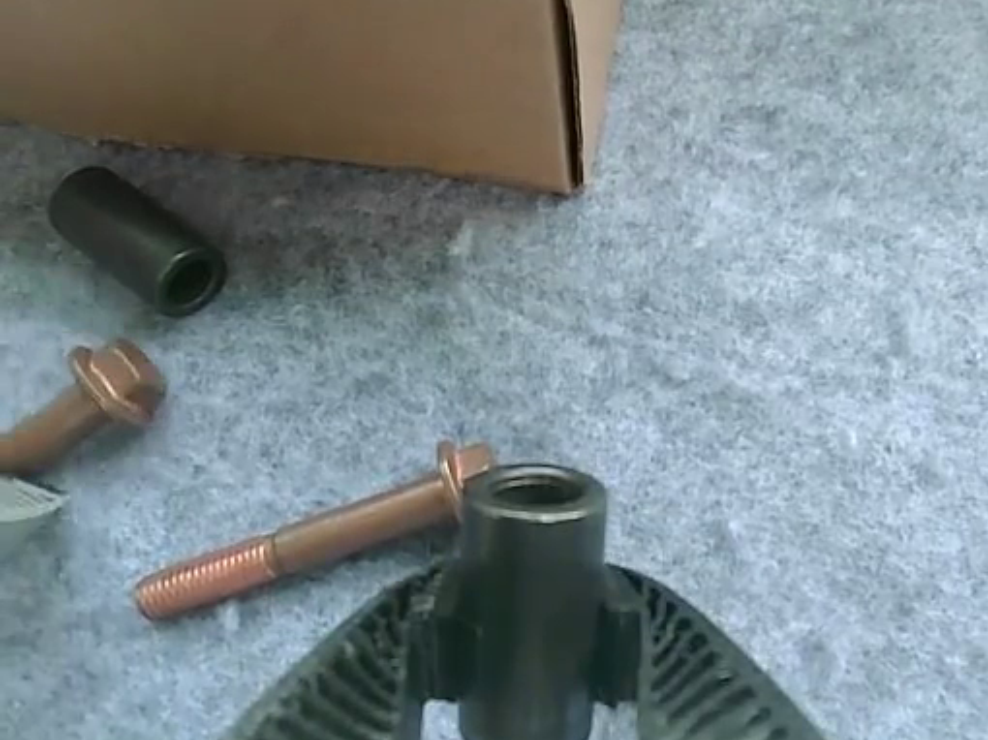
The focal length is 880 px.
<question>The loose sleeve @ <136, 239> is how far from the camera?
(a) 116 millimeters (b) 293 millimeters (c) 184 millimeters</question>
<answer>c</answer>
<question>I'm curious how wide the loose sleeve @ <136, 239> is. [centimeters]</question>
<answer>1.8 centimeters</answer>
